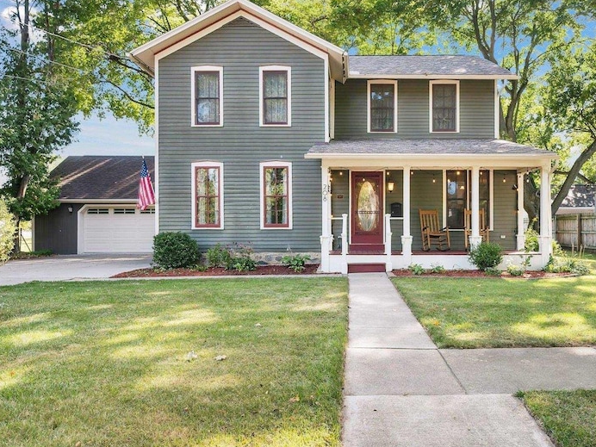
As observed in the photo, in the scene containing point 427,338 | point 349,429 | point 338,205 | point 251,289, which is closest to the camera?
point 349,429

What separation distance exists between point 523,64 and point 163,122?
1929cm

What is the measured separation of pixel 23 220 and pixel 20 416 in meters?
20.6

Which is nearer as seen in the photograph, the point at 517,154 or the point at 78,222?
the point at 517,154

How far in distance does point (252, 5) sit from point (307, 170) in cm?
501

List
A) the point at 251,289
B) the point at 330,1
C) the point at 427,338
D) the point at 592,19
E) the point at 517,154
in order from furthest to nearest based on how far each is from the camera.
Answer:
the point at 330,1 → the point at 592,19 → the point at 517,154 → the point at 251,289 → the point at 427,338

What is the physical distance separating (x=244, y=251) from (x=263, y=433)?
10.6 meters

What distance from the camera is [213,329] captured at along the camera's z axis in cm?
591

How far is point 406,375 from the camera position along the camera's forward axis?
162 inches

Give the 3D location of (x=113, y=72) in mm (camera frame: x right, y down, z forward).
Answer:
(-8919, -7381, 23374)

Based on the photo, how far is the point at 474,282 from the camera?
380 inches

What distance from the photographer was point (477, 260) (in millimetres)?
11521

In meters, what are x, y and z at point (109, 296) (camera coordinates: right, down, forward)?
(-3.48, 1.38, 8.89)

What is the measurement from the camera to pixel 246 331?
572cm

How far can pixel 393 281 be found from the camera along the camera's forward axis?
33.3ft

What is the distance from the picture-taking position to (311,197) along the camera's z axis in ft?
44.5

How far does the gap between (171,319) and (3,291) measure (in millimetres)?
5269

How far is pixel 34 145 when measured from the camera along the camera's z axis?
20493mm

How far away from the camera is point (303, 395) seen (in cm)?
359

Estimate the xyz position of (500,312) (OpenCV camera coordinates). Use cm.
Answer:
(305, 134, 641)

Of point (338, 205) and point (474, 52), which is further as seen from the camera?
point (474, 52)

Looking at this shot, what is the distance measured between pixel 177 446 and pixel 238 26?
13.2 metres

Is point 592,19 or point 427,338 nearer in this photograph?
point 427,338
